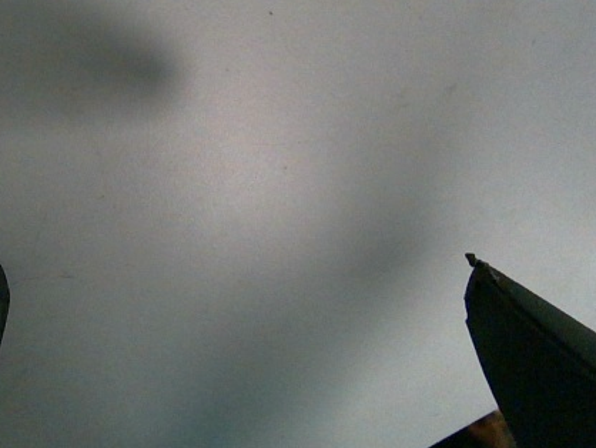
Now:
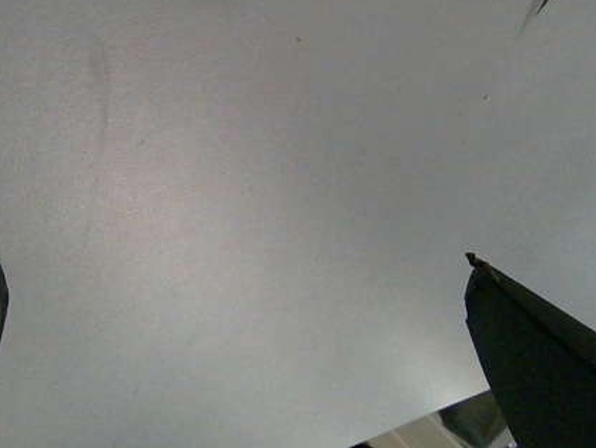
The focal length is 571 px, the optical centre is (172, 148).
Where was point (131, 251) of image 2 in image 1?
[180, 259]
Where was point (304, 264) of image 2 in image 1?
[385, 221]
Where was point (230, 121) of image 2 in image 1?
[231, 113]
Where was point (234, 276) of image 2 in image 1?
[306, 253]
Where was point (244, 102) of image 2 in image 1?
[238, 90]
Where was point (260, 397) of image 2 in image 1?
[394, 361]
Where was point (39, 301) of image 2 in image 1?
[106, 326]
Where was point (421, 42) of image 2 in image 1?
out of view
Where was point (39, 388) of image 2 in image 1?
[142, 402]
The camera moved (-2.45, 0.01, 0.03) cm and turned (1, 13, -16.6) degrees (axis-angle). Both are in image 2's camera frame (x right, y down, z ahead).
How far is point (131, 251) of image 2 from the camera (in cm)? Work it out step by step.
Match in image 1: (180, 259)
Lens distortion: small
Without the rotation = (180, 259) rotated by (-1, -13, 16.6) degrees = (15, 251)
Disparity in x = 15 - 131 = -116 px
Pixels from centre = 15 - 172 = -157 px
Depth = (focal length × move right - pixels from centre × move ahead) / disparity = (571 × (-2.45) - (-157) × 0.03) / (-116) = (-1398.95 - (-4.71)) / (-116) = -1394.24 / (-116) = 12.0 cm
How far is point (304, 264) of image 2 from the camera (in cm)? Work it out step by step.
Match in image 1: (385, 221)
Lens distortion: small
Without the rotation = (385, 221) rotated by (-1, -13, 16.6) degrees = (220, 264)
Disparity in x = 220 - 304 = -84 px
Pixels from centre = 220 - 172 = 48 px
Depth = (focal length × move right - pixels from centre × move ahead) / disparity = (571 × (-2.45) - 48 × 0.03) / (-84) = (-1398.95 - 1.44) / (-84) = -1400.39 / (-84) = 16.7 cm
